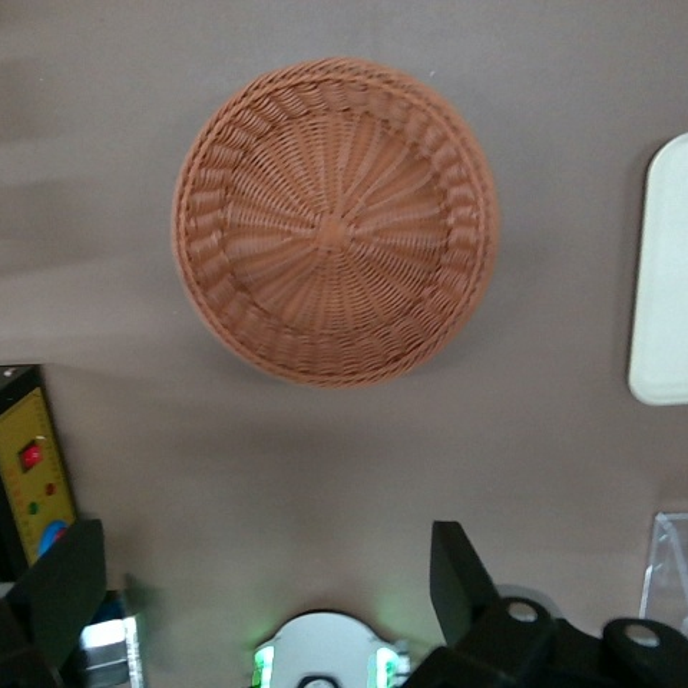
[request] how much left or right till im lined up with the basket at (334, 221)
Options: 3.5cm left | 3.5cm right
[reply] 3.5cm right
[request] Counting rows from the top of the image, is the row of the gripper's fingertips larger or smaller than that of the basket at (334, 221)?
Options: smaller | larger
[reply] larger
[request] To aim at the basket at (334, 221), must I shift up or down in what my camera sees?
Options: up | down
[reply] up
